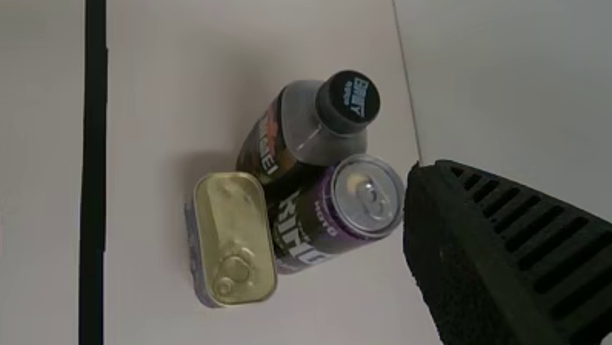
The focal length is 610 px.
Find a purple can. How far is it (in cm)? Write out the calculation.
Pixel: (351, 210)
Endpoints: (320, 177), (349, 248)
Size in pixels = √((349 − 320)² + (248 − 177)²) = 77 px
Real size ≈ 5.0 cm
Depth = focal length × real size / size in pixels = 610 × 5.0 / 77 = 39.6 cm
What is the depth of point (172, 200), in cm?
50.0
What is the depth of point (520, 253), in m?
0.084
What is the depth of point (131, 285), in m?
0.466
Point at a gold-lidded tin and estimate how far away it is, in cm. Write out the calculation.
Pixel: (231, 248)
Endpoints: (220, 173), (237, 303)
Size in pixels = √((237 − 220)² + (303 − 173)²) = 131 px
Real size ≈ 9.8 cm
Depth = focal length × real size / size in pixels = 610 × 9.8 / 131 = 45.6 cm
